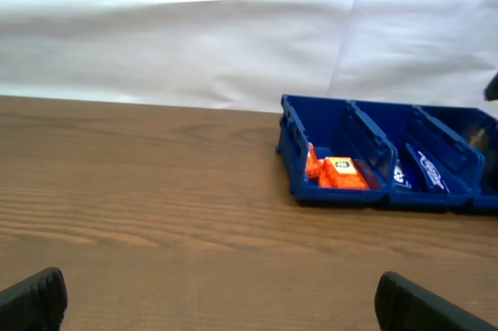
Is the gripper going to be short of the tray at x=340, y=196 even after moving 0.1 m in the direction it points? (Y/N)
Y
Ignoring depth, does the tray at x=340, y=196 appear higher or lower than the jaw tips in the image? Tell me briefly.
In the image, the tray at x=340, y=196 appears higher than the jaw tips.
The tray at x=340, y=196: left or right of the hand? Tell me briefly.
Going by the photo, right.
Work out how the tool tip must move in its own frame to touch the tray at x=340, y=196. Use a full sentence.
The gripper should go 0.128 m to the right, 0.115 m down and 0.256 m forward.
